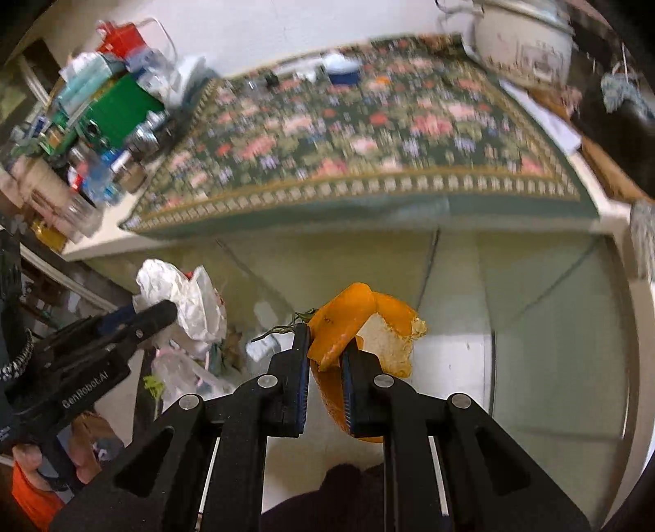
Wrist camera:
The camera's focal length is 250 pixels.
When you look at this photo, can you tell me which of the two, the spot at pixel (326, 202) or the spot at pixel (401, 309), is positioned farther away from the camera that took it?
the spot at pixel (326, 202)
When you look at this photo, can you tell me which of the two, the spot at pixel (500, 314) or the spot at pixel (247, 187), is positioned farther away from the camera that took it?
the spot at pixel (500, 314)
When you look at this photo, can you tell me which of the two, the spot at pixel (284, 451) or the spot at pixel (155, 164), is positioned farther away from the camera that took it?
the spot at pixel (284, 451)
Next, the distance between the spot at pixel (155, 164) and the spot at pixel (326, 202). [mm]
around 484 millimetres
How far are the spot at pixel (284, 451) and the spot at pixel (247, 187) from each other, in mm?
around 957 millimetres
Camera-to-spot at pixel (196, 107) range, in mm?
around 488 millimetres
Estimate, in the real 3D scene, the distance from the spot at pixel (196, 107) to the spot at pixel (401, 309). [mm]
around 672 millimetres
